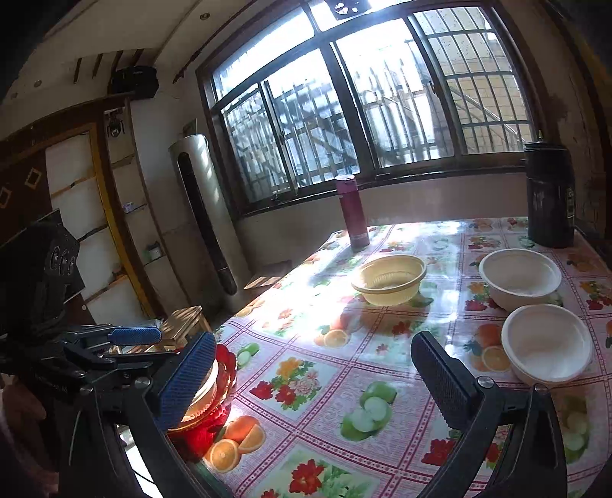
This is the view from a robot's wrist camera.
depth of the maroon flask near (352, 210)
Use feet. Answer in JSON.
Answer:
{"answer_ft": 2.3}
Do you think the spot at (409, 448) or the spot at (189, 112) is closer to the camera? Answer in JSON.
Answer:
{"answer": "spot at (409, 448)"}
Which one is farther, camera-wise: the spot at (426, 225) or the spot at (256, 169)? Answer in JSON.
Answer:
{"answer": "spot at (256, 169)"}
